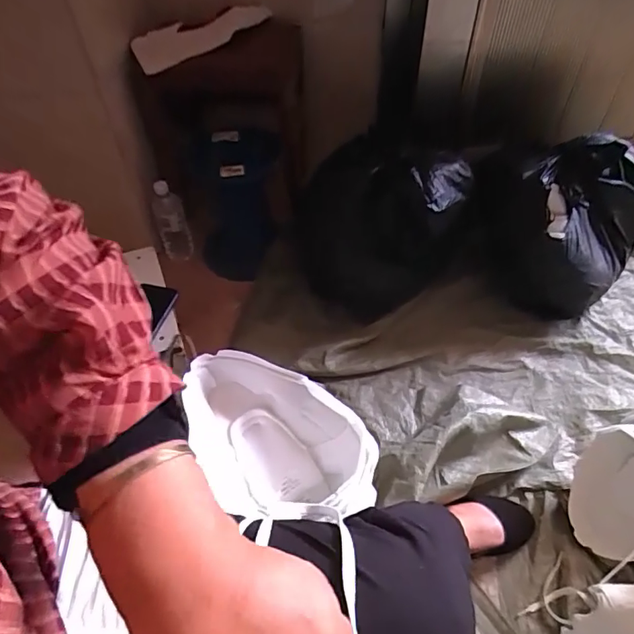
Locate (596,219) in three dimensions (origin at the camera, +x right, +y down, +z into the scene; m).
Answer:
(0.587, -0.206, 1.000)

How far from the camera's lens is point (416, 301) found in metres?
1.061

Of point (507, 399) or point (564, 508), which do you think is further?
point (507, 399)

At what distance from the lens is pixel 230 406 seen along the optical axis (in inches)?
22.16

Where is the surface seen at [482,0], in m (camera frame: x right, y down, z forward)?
(0.376, -0.719, 1.079)

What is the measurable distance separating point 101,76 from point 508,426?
1.062m

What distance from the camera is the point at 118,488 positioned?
8.80 inches

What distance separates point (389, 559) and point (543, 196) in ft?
2.756

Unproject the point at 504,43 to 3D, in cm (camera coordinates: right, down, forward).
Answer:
(45.0, -65.7, 114.5)

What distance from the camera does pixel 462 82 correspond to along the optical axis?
1.222 meters

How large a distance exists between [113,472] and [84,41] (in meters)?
0.997

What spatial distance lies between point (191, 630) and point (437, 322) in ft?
2.943

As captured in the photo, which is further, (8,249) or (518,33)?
(518,33)

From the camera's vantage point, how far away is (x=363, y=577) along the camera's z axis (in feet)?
1.048

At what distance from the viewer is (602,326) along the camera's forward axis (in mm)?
1036

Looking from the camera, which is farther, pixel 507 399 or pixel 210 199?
pixel 210 199

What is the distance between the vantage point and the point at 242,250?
119.9 centimetres

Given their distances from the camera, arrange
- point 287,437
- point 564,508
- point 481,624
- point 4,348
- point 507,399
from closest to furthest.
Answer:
point 4,348 → point 287,437 → point 481,624 → point 564,508 → point 507,399

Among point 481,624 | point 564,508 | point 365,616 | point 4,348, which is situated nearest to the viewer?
point 4,348

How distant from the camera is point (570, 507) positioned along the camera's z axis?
2.570 feet

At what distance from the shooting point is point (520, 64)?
1.153m

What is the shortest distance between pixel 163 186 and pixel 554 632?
1072 mm

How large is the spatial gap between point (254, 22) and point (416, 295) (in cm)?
65.8
